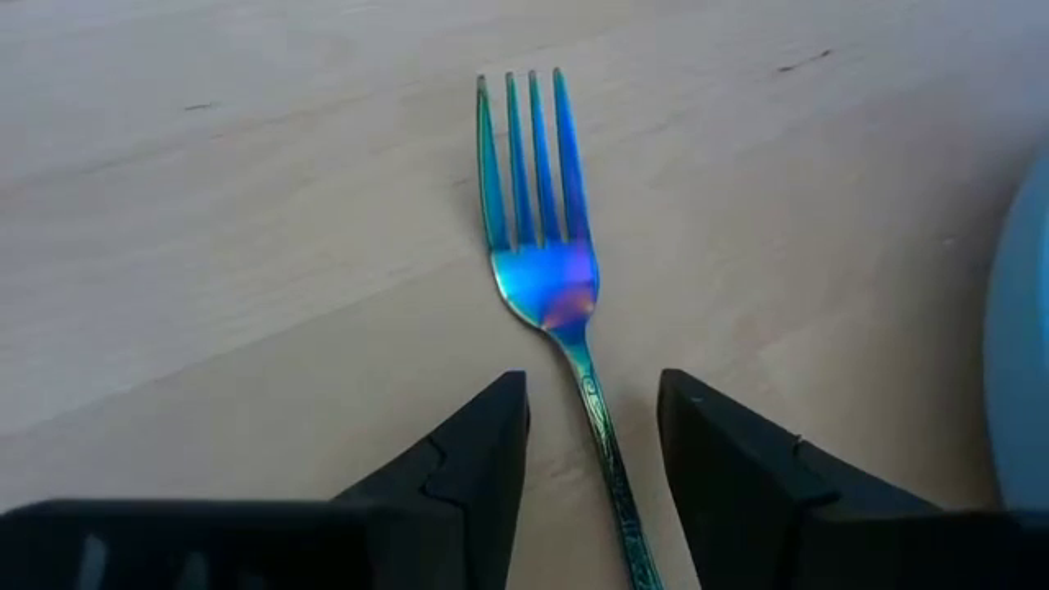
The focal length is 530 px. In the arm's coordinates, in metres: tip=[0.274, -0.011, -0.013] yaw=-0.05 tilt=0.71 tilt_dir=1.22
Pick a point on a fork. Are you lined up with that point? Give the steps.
Fork: pixel (544, 267)
Going straight down, the gripper lands at: (578, 393)
Gap right in the image: about -0.009 m
Gap up in the image: about 0.023 m
Image right, in the arm's axes = (cos(yaw), sin(yaw)) = (cos(-0.05), sin(-0.05)) = (0.999, -0.050)
Image up, in the arm's axes = (-sin(yaw), cos(yaw)) = (0.050, 0.999)
Move = gap right * image right + gap up * image up = -0.009 * (0.999, -0.050) + 0.023 * (0.050, 0.999) = (-0.008, 0.023) m
Target = tip + move = (0.274, -0.011) + (-0.008, 0.023) = (0.266, 0.012) m
Length of the move = sqrt((-0.008)^2 + 0.023^2) = 0.024 m
Lined up (within 0.02 m)? 0.024 >= 0.02, so no
